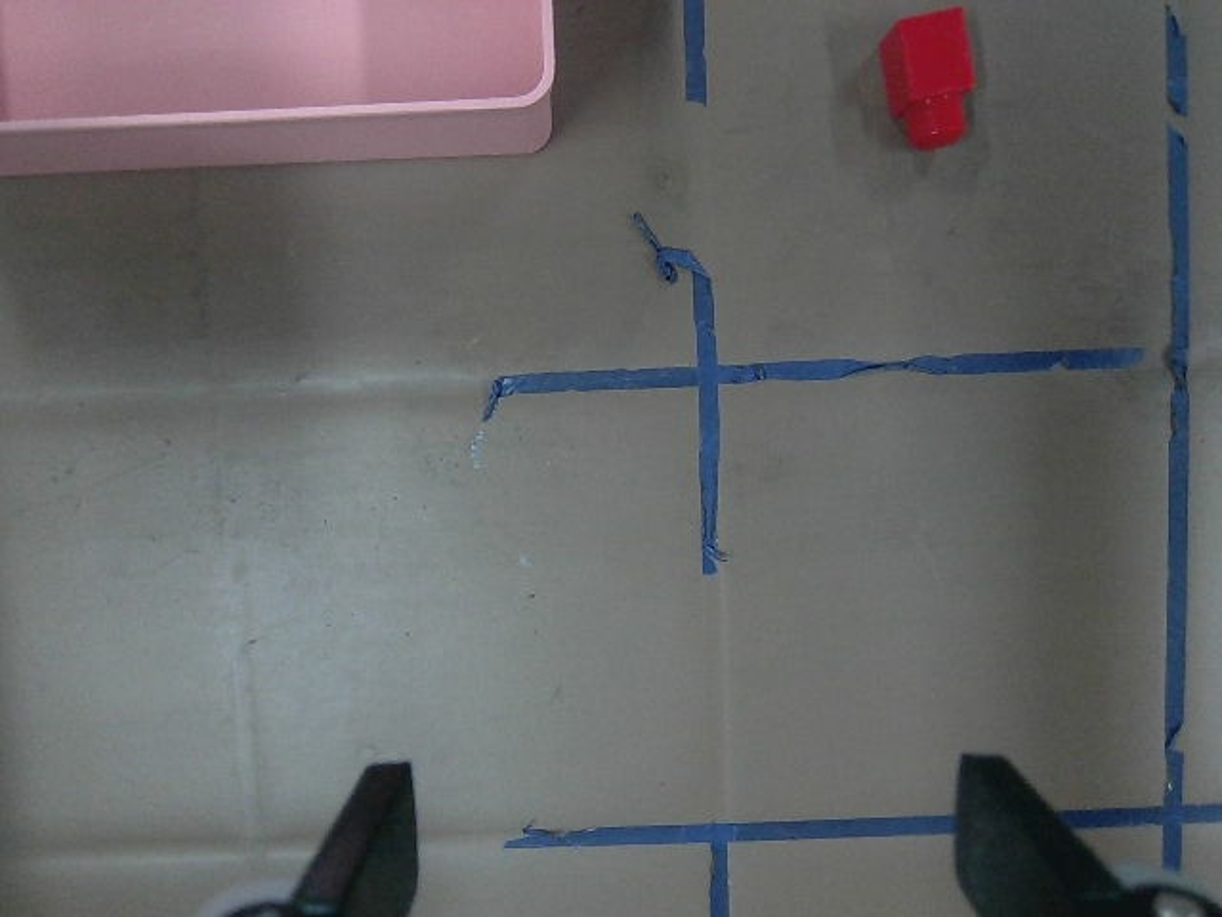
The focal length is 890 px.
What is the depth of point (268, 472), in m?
0.456
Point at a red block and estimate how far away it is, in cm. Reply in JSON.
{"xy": [927, 48], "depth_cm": 40.6}
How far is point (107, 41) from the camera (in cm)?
43.7
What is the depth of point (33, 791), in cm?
47.0
